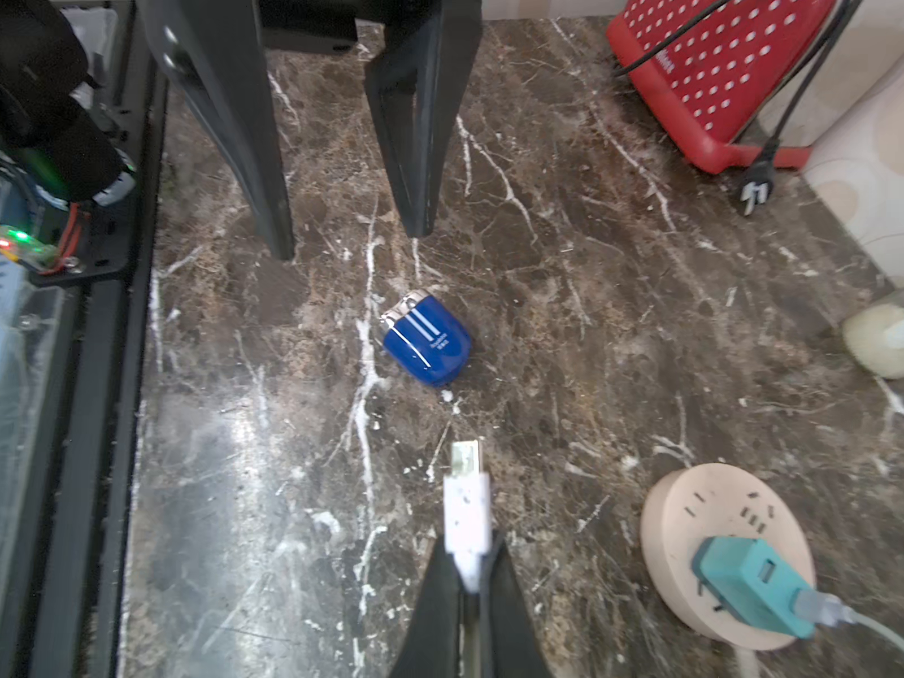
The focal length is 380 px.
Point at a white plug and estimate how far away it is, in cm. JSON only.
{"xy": [466, 510], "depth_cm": 8.1}
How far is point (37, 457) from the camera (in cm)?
25.2
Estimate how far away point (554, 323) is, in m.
0.339
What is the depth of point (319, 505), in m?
0.258
